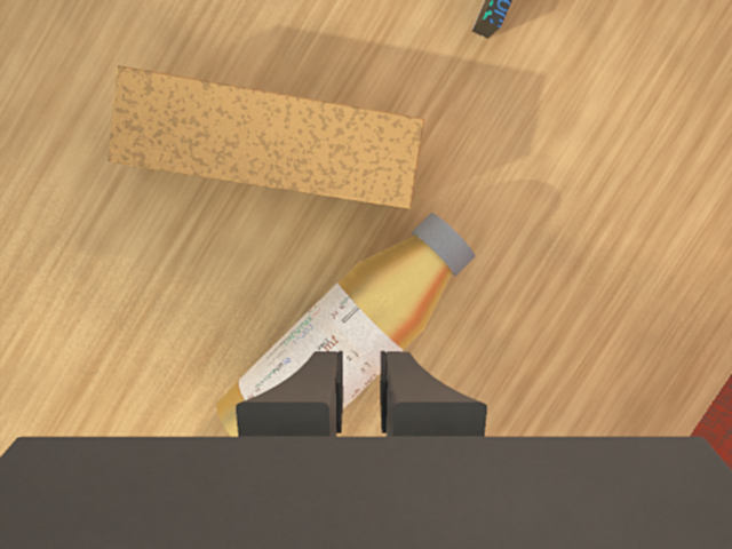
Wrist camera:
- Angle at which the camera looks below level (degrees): 81 degrees
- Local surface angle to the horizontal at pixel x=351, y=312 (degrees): 31 degrees
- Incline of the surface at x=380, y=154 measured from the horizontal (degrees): 0 degrees
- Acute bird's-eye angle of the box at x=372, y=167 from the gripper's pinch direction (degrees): 9 degrees
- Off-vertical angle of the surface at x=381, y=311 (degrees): 83 degrees
